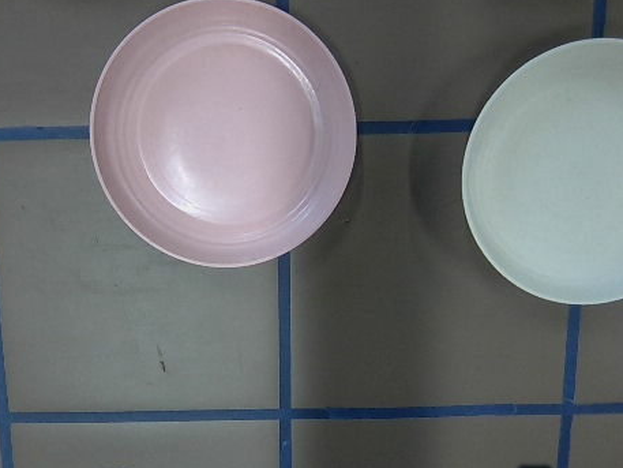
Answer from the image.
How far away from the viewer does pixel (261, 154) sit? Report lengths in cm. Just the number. 50.6
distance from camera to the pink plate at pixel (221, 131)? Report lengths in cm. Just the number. 50.1
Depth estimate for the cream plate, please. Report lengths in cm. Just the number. 51.3
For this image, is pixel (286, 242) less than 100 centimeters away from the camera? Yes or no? yes
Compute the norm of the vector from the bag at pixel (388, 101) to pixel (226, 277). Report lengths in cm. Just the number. no bag in view
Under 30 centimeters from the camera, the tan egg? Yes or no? no tan egg visible
